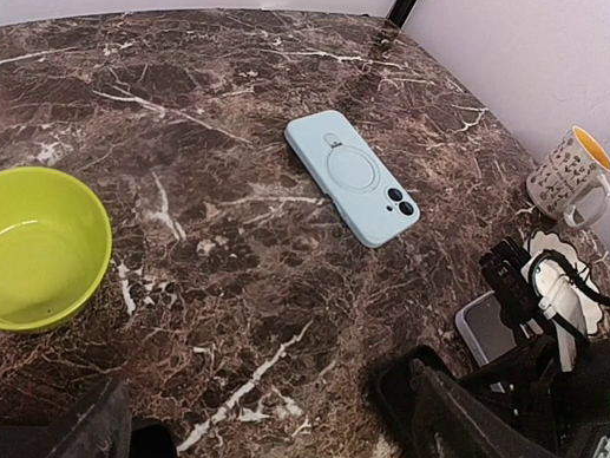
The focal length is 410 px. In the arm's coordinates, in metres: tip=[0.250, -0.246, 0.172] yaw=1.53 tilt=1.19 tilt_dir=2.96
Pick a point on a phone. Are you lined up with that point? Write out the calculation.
Phone: pixel (369, 197)
Spot straight below the gripper: (188, 452)
Offset right in the picture: about 0.147 m
Offset up in the picture: about 0.223 m
Picture right, in the arm's axes = (cos(yaw), sin(yaw)) = (cos(1.53), sin(1.53)) = (0.041, 0.999)
Picture up, in the arm's axes = (-sin(yaw), cos(yaw)) = (-0.999, 0.041)
Move = offset right * picture right + offset up * picture up = 0.147 * (0.041, 0.999) + 0.223 * (-0.999, 0.041) = (-0.217, 0.156) m
New position = tip + move = (0.250, -0.246) + (-0.217, 0.156) = (0.033, -0.090) m
Distance to move = sqrt((-0.217)^2 + 0.156^2) = 0.267 m
Lined up (within 0.02 m)? 0.267 >= 0.02, so no
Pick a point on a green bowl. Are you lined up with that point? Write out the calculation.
Green bowl: pixel (23, 250)
Spot straight below the gripper: (188, 452)
Offset right in the picture: about -0.129 m
Offset up in the picture: about 0.111 m
Picture right, in the arm's axes = (cos(yaw), sin(yaw)) = (cos(1.53), sin(1.53)) = (0.041, 0.999)
Picture up, in the arm's axes = (-sin(yaw), cos(yaw)) = (-0.999, 0.041)
Move = offset right * picture right + offset up * picture up = -0.129 * (0.041, 0.999) + 0.111 * (-0.999, 0.041) = (-0.116, -0.124) m
New position = tip + move = (0.250, -0.246) + (-0.116, -0.124) = (0.134, -0.370) m
Distance to move = sqrt((-0.116)^2 + (-0.124)^2) = 0.170 m
Lined up (within 0.02 m)? 0.170 >= 0.02, so no
